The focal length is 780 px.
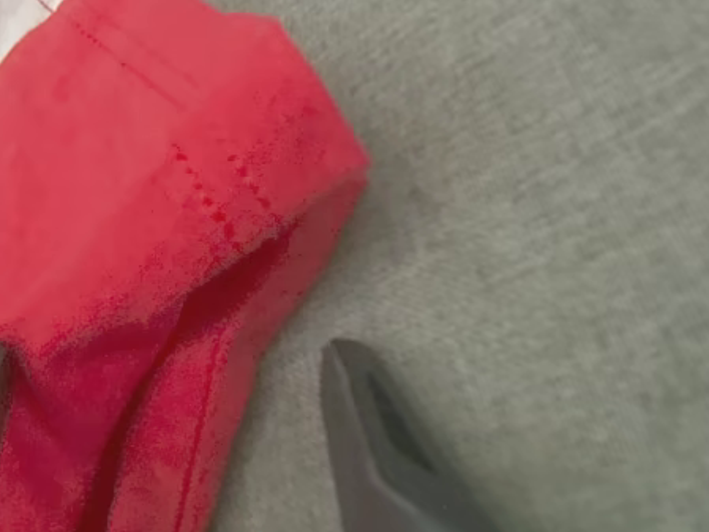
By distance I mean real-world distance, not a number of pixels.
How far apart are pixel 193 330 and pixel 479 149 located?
45 mm

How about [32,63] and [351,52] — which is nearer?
[351,52]

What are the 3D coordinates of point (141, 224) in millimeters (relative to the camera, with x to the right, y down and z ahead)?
(-29, -6, 106)

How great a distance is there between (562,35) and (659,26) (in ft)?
0.04

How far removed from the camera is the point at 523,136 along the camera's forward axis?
0.10m

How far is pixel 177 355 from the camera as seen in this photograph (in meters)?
0.11

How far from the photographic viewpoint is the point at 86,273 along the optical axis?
0.11 meters

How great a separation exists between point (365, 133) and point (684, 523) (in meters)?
0.06

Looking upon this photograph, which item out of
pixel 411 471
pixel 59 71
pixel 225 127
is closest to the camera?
pixel 411 471

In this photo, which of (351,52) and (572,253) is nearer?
(572,253)

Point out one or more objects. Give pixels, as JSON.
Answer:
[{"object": "red cloth", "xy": [90, 180]}]

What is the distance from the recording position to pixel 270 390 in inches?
4.31

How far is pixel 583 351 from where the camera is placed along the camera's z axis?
89mm

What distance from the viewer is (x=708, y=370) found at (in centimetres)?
8.2

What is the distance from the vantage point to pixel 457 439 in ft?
0.30

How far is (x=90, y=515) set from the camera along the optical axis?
109 millimetres

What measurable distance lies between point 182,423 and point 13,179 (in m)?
0.08

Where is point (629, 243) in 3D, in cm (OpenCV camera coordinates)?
(2.7, -0.2, 9.0)
